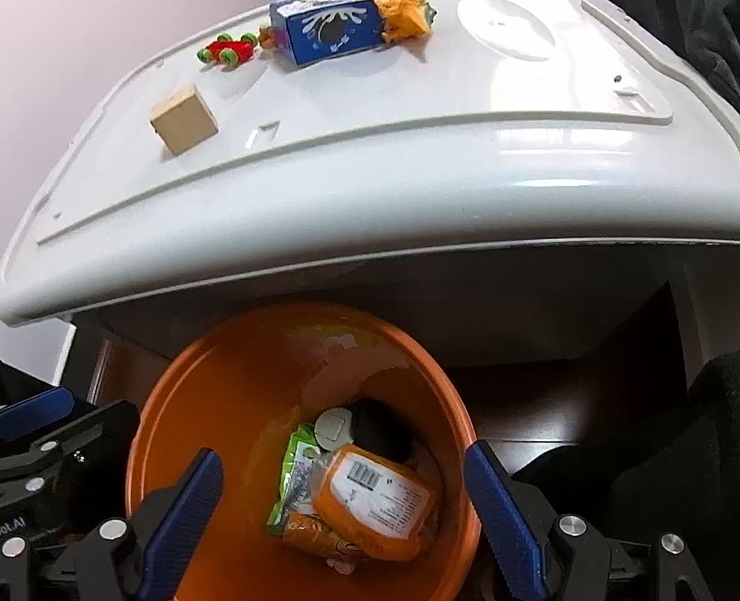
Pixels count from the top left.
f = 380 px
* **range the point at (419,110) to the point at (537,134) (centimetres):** 6.4
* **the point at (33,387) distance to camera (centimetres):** 23.8
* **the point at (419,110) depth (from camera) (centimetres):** 18.9
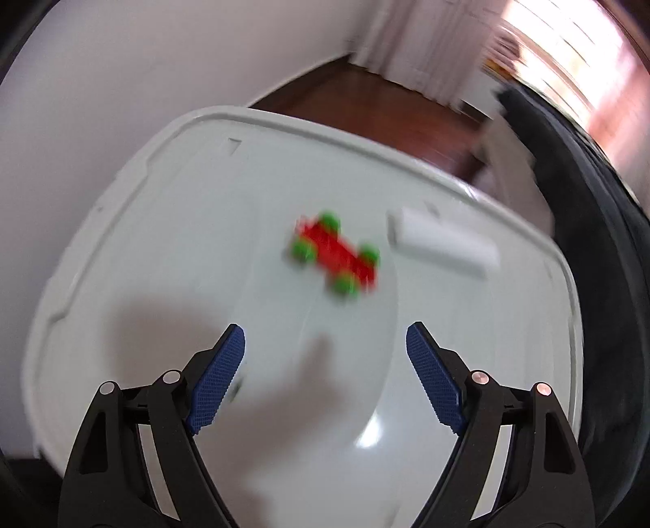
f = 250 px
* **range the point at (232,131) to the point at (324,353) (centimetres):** 24.8
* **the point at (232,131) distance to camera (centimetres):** 24.1
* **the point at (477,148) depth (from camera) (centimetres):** 105.0
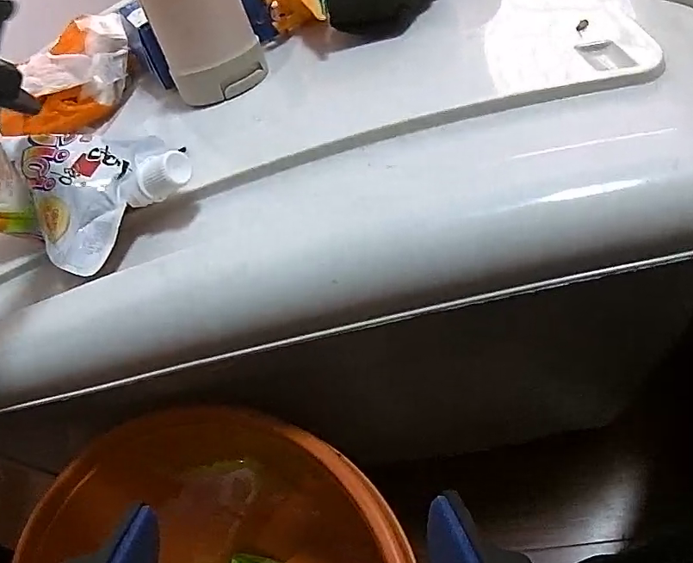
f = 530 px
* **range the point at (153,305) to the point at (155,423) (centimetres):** 10.1
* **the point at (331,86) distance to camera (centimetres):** 23.1
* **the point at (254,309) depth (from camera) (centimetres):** 16.8
